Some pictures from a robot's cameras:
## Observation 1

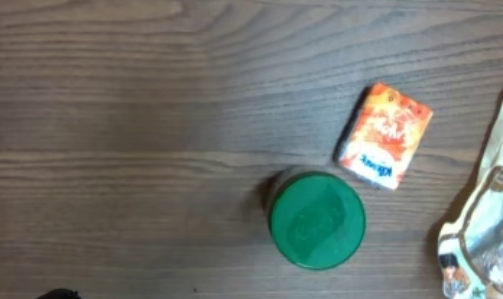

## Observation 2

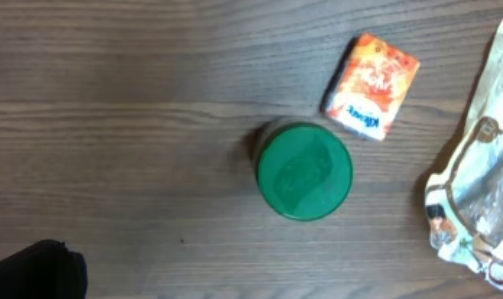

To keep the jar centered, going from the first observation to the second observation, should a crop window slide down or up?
Up

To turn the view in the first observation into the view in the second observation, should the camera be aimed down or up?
Down

